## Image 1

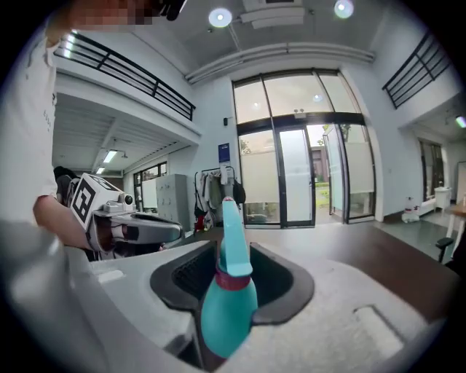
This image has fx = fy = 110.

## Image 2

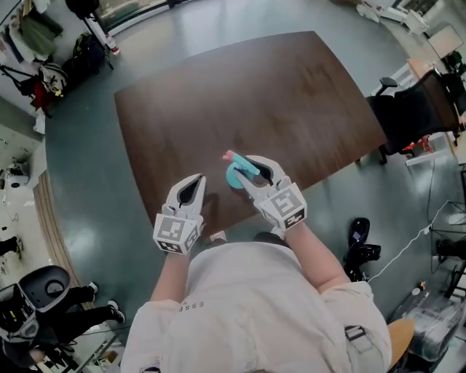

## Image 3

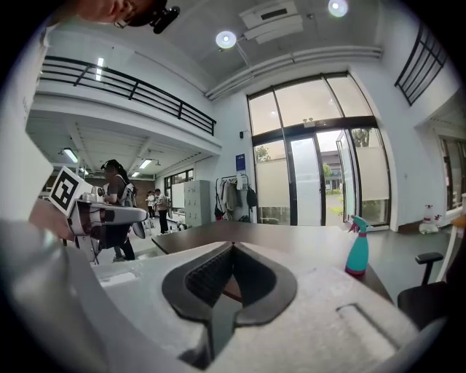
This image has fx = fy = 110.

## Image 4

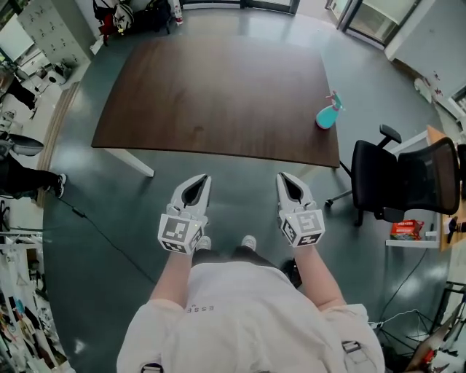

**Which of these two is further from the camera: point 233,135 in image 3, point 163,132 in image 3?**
Point 233,135 in image 3 is the farther one.

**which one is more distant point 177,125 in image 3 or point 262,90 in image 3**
Looks like point 262,90 in image 3.

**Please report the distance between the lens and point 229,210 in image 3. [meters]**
About 2.87 m from the camera.

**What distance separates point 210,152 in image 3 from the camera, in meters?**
3.08 m, roughly.

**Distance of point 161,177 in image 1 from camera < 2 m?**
no

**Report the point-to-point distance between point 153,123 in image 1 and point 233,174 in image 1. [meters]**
They're about 1.82 m apart.

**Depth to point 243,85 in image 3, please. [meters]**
It's about 2.89 m away.

